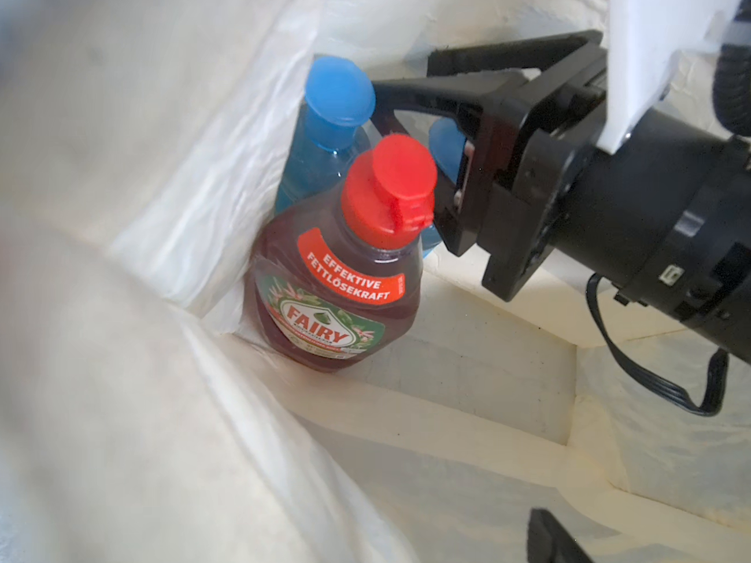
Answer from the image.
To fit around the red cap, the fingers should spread 2.9 cm.
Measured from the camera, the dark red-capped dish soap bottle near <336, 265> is 14.5 cm away.
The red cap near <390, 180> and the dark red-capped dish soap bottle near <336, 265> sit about 4.4 cm from each other.
